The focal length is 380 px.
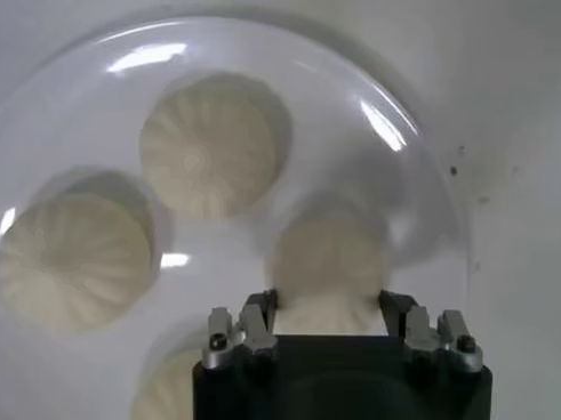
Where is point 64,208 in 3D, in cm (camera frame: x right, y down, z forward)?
(-12.2, -0.1, 22.2)

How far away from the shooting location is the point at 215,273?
0.253 meters

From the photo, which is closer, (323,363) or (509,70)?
(323,363)

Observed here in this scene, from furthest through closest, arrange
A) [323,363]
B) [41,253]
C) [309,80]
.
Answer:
[309,80] → [41,253] → [323,363]

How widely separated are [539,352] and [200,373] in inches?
10.54

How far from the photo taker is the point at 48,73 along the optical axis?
0.226 meters

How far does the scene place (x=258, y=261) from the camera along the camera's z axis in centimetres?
25.4

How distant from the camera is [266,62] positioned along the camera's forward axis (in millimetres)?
237

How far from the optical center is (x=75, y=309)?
211 millimetres

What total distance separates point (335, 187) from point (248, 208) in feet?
0.197

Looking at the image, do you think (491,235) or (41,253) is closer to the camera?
(41,253)

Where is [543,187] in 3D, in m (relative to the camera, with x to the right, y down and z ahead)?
(0.198, -0.017, 0.265)

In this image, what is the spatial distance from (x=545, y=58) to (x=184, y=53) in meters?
0.258

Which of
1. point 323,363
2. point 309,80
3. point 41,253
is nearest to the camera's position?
point 323,363

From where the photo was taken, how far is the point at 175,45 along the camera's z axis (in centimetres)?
23.1

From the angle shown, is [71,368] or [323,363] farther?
[71,368]

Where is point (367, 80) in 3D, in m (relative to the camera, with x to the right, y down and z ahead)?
(0.055, -0.083, 0.235)

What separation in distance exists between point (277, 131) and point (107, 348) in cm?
18.0

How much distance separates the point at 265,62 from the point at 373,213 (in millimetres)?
121

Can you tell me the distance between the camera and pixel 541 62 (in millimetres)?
262

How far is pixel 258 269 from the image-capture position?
0.254m

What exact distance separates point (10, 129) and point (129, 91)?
69 millimetres

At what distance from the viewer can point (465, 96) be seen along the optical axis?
0.261m
